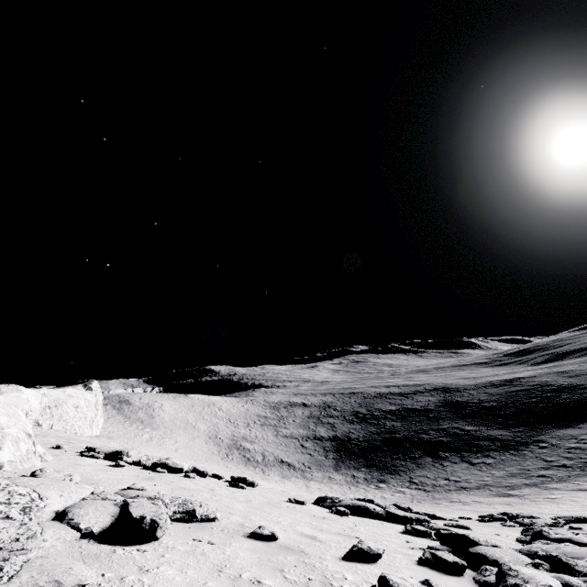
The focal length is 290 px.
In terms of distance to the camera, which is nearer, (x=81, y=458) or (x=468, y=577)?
(x=468, y=577)

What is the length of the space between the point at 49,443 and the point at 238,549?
1657 cm

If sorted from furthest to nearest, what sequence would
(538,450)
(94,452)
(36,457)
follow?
1. (538,450)
2. (94,452)
3. (36,457)

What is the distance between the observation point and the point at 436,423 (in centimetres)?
6006

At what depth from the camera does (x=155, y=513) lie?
397cm

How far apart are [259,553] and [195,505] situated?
1.79m

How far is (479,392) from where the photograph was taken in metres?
74.8

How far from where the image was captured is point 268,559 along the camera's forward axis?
382cm

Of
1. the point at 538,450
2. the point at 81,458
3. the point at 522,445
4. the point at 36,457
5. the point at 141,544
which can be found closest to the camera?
the point at 141,544

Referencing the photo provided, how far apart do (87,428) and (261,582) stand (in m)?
48.4

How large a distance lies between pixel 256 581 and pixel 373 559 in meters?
2.22

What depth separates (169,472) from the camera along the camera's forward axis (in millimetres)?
12180

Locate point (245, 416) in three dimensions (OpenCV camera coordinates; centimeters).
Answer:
(-1241, 3179, 7562)

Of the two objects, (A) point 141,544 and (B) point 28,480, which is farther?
(B) point 28,480

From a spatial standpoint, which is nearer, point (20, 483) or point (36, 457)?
point (20, 483)

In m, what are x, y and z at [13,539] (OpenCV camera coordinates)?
(-2.89, 2.54, 3.03)

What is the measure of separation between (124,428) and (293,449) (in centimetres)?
3035

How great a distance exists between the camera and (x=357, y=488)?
131 feet

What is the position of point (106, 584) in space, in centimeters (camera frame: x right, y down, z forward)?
(-164, 256, 258)

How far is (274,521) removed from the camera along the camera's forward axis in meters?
6.20

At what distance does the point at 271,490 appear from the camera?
15.0 meters

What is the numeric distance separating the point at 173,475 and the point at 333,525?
293 inches

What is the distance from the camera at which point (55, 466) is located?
8.65 metres
